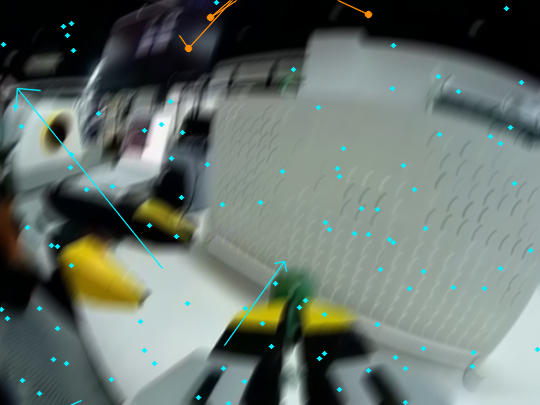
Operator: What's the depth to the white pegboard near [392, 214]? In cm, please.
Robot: 27.7 cm
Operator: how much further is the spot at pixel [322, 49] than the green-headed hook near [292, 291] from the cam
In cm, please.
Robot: 222.4 cm
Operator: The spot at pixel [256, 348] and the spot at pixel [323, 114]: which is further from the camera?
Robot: the spot at pixel [323, 114]
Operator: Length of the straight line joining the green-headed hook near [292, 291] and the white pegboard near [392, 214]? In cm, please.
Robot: 23.0 cm
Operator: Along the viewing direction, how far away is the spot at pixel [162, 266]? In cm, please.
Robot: 43.4 cm
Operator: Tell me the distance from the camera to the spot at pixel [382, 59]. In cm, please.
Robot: 199.0 cm
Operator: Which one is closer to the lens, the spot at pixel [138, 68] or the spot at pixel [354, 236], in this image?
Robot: the spot at pixel [354, 236]
